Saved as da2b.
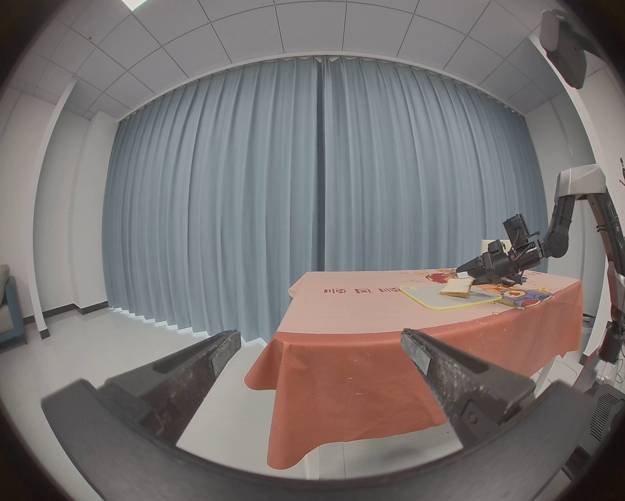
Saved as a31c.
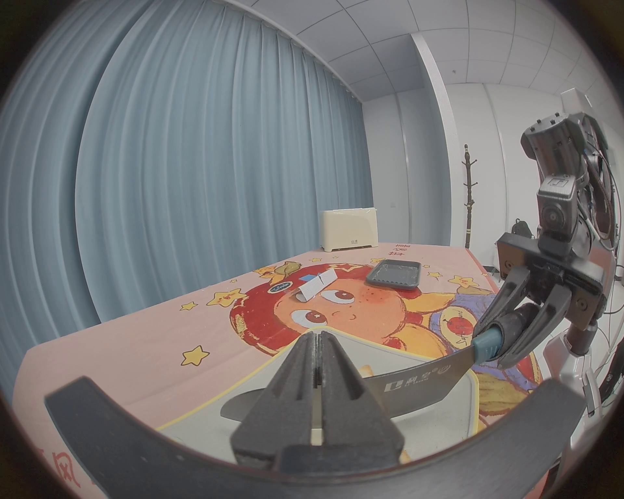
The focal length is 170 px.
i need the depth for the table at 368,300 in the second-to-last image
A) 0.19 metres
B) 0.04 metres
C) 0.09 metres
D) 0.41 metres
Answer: D)
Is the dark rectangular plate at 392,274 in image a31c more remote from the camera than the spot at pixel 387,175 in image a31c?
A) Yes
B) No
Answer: B)
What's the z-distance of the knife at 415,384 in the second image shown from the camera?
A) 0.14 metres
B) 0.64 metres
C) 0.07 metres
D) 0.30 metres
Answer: C)
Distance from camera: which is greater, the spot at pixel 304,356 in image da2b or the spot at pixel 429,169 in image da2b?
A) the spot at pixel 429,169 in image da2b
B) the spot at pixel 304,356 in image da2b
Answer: A)
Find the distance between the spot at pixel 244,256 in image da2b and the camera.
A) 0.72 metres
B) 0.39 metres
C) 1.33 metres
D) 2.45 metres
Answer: C)
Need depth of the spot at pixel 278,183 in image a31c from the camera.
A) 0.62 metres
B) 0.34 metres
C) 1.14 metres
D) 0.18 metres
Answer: C)
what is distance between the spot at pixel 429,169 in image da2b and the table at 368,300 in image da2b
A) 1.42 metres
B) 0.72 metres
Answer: A)
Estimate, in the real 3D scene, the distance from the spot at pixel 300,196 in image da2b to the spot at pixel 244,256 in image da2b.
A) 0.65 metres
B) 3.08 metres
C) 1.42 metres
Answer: A)
